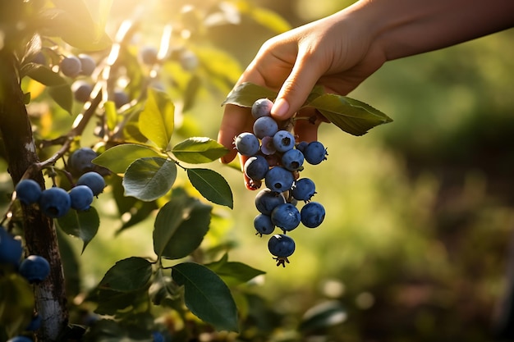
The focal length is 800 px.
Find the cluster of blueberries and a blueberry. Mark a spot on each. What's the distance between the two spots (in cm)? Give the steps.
Cluster of blueberries: pixel (280, 179), depth: about 41.1 cm
Blueberry: pixel (281, 248), depth: about 42.4 cm
Offset in the image plane: about 3.7 cm
Depth offset = 42.4 - 41.1 = 1.3 cm
Straight-line distance = sqrt(offset in the image plane^2 + depth offset^2) = sqrt(3.7^2 + 1.3^2) = 3.9 cm
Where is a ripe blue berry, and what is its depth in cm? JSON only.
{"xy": [286, 216], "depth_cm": 41.1}
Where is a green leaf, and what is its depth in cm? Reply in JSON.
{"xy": [349, 113], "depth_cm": 42.1}
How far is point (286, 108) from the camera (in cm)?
42.6
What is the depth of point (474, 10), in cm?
58.3
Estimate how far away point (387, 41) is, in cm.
56.6
